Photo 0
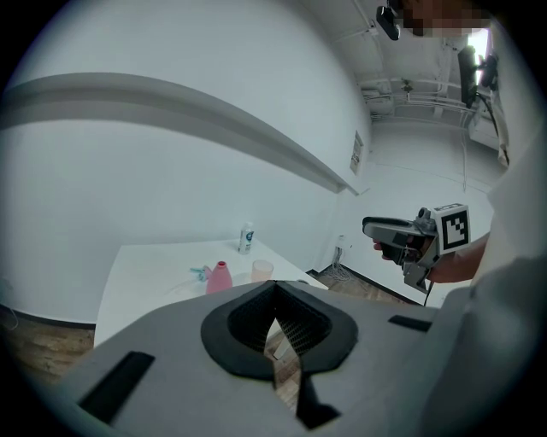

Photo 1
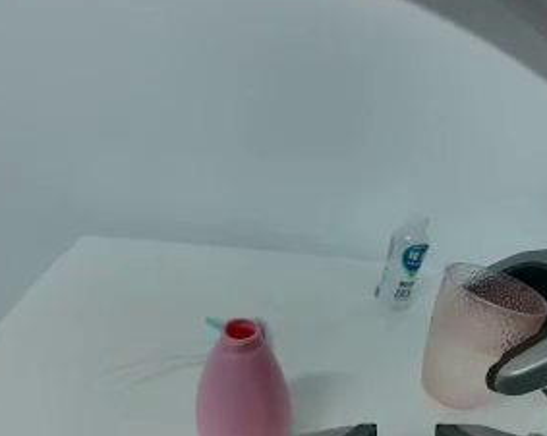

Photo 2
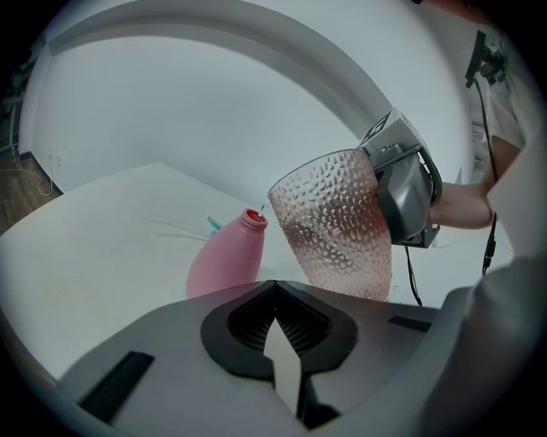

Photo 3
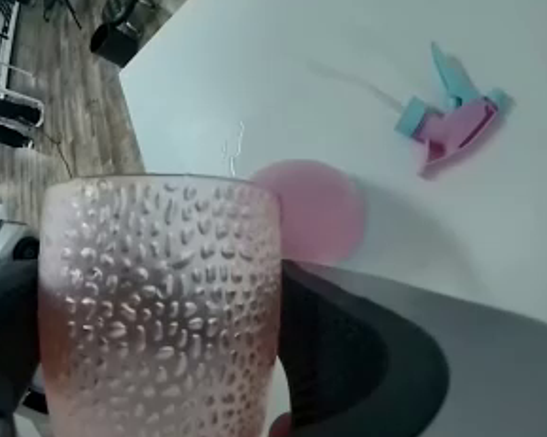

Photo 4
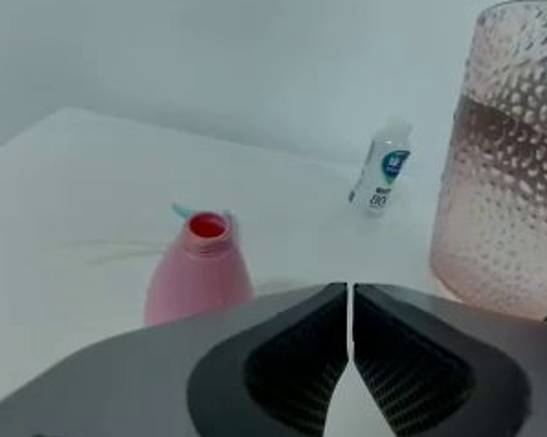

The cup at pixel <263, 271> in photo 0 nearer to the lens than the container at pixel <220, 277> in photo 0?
No
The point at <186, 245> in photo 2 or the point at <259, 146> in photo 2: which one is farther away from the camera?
The point at <259, 146> in photo 2
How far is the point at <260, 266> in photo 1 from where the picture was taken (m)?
Roughly 0.58 m
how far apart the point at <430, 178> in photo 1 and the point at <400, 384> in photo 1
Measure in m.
Roughly 0.49 m
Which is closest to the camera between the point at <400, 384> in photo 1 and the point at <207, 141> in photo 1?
The point at <400, 384> in photo 1
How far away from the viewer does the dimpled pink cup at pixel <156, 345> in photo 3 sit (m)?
Roughly 0.06 m
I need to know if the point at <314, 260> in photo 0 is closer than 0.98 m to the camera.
No
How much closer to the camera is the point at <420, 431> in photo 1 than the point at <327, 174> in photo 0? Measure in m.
1.22 m
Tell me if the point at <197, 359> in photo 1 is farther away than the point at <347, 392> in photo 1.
Yes
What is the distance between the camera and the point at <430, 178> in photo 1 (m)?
Roughly 0.62 m
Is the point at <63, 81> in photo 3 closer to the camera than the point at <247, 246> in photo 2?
No
